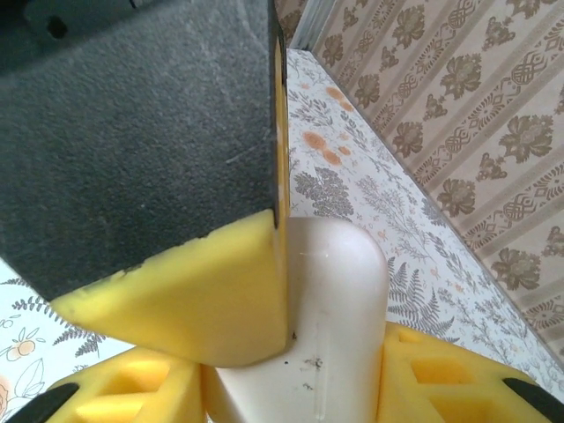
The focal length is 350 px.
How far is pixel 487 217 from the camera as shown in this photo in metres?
0.545

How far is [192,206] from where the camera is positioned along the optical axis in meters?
0.049

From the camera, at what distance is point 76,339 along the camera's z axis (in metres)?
0.270

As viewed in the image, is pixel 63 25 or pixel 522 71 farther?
pixel 522 71

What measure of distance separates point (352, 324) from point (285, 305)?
0.048ft

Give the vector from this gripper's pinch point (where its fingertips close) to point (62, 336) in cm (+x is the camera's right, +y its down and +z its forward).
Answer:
(-17.6, 6.3, 17.5)

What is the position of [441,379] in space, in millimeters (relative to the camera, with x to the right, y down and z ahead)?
(32, 34, 69)

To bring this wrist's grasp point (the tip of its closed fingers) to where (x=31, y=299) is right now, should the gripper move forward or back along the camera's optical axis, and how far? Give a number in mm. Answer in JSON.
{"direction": "forward", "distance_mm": 182}

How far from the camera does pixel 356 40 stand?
71.1 centimetres

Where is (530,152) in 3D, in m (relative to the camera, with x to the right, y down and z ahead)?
(0.350, -0.084, 0.485)

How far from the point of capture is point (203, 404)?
0.200 ft

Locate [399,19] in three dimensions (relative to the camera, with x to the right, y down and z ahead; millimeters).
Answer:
(210, -349, 622)

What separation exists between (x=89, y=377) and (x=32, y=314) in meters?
0.266

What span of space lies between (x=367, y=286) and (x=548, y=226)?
1.778 feet

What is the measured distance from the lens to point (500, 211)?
52.8 cm

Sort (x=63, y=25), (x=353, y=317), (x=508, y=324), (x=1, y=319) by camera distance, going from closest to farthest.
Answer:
1. (x=63, y=25)
2. (x=353, y=317)
3. (x=1, y=319)
4. (x=508, y=324)

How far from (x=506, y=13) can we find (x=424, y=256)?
1.200 ft

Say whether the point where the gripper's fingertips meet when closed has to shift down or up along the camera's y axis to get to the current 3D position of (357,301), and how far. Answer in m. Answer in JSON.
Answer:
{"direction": "up", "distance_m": 0.017}

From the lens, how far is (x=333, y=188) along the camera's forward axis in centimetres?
50.5

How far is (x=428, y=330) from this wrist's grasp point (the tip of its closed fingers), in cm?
37.7

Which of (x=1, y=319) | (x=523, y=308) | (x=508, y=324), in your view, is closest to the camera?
(x=1, y=319)

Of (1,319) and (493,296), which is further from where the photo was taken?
(493,296)

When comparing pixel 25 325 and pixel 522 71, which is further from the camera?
pixel 522 71

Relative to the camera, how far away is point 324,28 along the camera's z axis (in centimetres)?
78.0

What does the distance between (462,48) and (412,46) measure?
0.094 metres

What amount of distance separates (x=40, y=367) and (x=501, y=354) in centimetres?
49.4

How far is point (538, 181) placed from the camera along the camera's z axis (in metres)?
0.481
